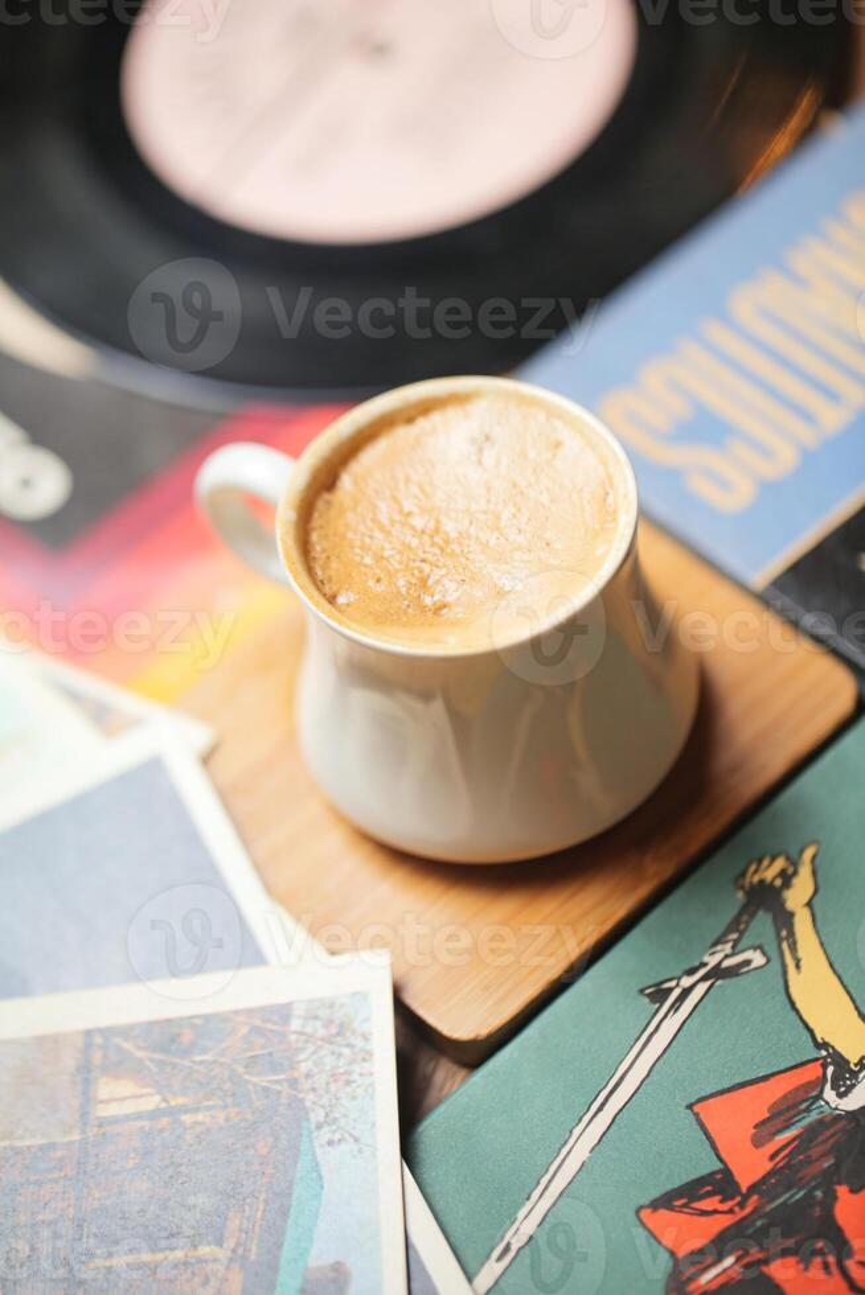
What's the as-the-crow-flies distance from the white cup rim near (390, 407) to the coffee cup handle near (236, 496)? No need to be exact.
From the white cup rim near (390, 407) to the coffee cup handle near (236, 496) it is 3 centimeters.
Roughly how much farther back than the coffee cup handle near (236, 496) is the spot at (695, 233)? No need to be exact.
The front-to-back separation from the coffee cup handle near (236, 496) back to the spot at (695, 233) is 7 centimeters.
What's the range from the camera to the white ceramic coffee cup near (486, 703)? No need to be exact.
Looking through the camera, the white ceramic coffee cup near (486, 703) is about 33 centimeters away.
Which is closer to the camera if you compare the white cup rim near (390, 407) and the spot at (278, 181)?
Between the white cup rim near (390, 407) and the spot at (278, 181), the lens is nearest to the white cup rim near (390, 407).
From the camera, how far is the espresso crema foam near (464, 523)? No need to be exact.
The espresso crema foam near (464, 523) appears at a camera distance of 34 centimeters.
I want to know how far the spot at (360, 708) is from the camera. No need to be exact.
In camera coordinates, the spot at (360, 708) has a depth of 35 centimeters.
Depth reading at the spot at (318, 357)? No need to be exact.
The distance from the camera to the spot at (318, 357) is 44 centimeters.
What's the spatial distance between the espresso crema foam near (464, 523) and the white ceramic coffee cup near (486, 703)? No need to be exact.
The distance of the espresso crema foam near (464, 523) from the white ceramic coffee cup near (486, 703) is about 3 centimeters.
